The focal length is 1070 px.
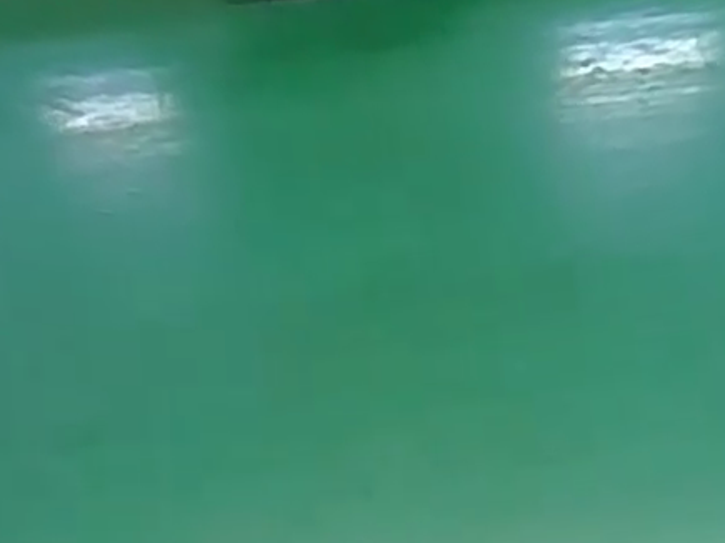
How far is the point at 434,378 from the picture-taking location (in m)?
0.532

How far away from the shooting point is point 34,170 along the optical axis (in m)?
0.554

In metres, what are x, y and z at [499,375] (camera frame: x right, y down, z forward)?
(0.071, 0.053, 0.537)

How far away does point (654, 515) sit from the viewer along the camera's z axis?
0.526m

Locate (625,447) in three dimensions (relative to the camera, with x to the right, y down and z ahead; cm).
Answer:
(13.6, 9.0, 53.2)

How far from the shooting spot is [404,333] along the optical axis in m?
0.540

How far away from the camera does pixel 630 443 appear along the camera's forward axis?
532 mm

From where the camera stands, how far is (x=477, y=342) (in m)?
0.545

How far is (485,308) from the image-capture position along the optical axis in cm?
55.3

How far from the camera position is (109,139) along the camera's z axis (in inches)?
22.62

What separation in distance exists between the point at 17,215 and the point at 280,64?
17.0cm

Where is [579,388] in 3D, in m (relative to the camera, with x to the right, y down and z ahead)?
(0.113, 0.061, 0.540)

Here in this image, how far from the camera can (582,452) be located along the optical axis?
53.0 cm
